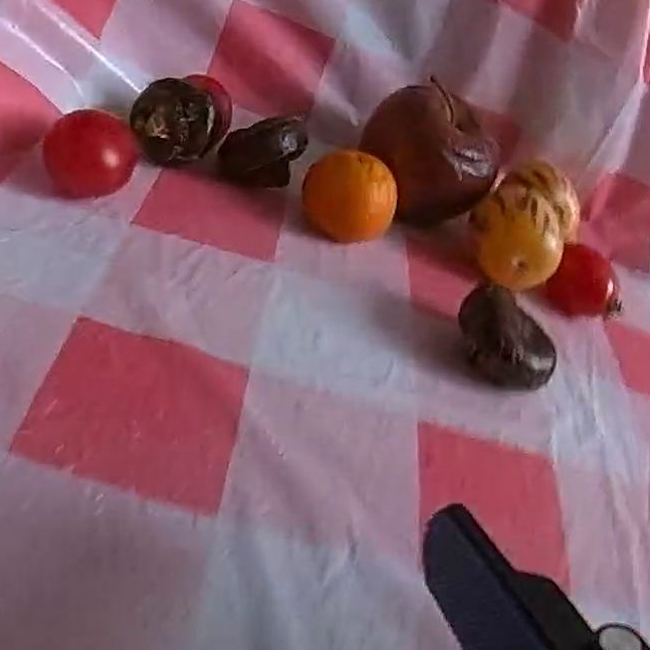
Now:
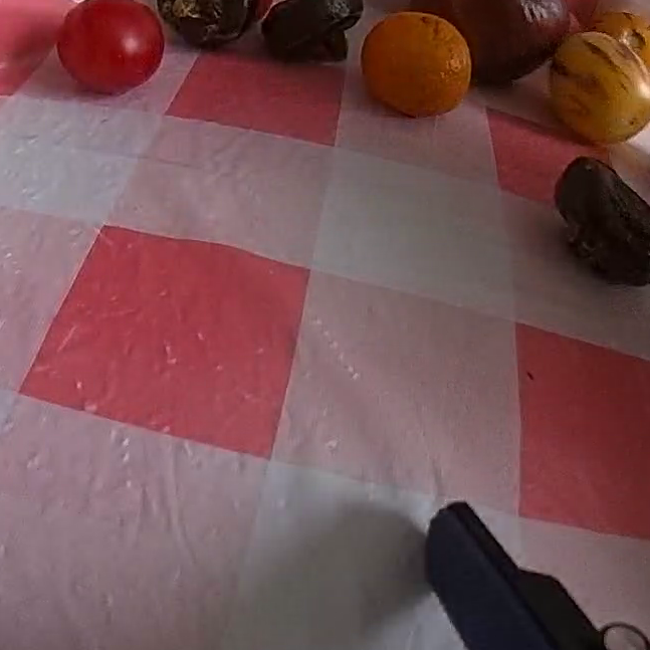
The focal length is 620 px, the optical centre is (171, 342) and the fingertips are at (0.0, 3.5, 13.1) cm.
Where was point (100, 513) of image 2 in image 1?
[79, 553]
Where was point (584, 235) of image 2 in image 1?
[482, 349]
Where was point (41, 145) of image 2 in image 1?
[23, 238]
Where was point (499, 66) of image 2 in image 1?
[425, 210]
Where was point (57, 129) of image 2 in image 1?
[37, 225]
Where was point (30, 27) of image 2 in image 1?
[16, 127]
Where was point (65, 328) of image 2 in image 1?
[47, 400]
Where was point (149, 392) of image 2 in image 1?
[118, 457]
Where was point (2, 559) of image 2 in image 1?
out of view
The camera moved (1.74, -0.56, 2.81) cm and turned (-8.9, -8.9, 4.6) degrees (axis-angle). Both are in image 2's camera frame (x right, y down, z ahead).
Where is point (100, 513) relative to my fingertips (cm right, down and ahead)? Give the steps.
Match in image 1: (79, 553)
Lens distortion: small
Corrected for the turn = (79, 553) rotated by (8.9, 8.9, -4.6) degrees = (190, 451)
Shift in x = 190 - 100 = 90 px
Pixels from centre = 190 - 171 = 19 px
Depth = (focal length * move right - pixels from centre * move ahead) / shift = (620 * 1.74 - 19 * 2.81) / 90 = (1078.8 - 53.39) / 90 = 1025.41 / 90 = 11.4 cm
Right of the camera ~ -1.3 cm
Down from the camera ~ 3.3 cm
From the fingertips = (right, down, depth) - fingertips = (-1.3, 3.3, 11.4) - (0.0, 3.5, 13.1) = (-1.3, -0.2, -1.7) cm
If I closed now, would that point be between the fingertips? yes
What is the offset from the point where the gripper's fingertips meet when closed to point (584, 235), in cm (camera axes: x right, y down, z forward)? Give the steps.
Match in image 1: (482, 349)
Lens distortion: too large to triangulate
Estimated depth ~ 14.6 cm
Right of the camera ~ 11.8 cm
Down from the camera ~ -3.0 cm
From the fingertips = (right, down, depth) - fingertips = (11.8, -3.0, 14.6) - (0.0, 3.5, 13.1) = (11.8, -6.5, 1.5) cm
If I closed now, would that point be between the fingertips? no
